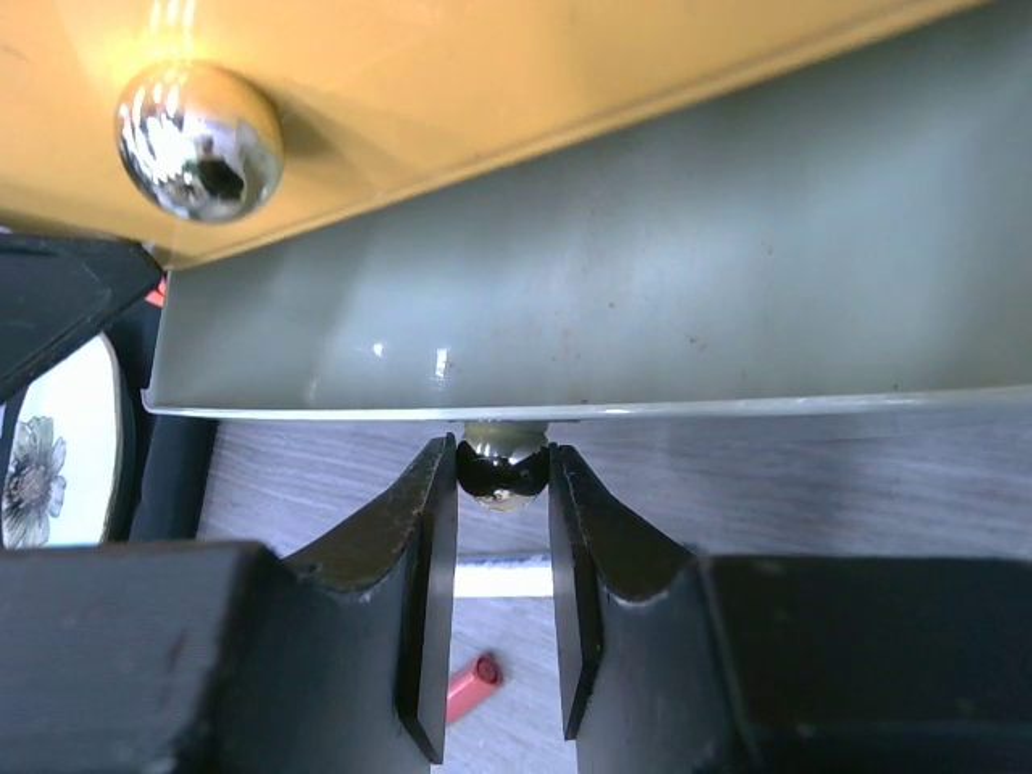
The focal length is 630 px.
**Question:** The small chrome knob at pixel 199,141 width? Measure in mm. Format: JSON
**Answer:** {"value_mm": 22}

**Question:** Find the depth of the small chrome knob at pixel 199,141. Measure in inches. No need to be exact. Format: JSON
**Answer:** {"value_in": 3}

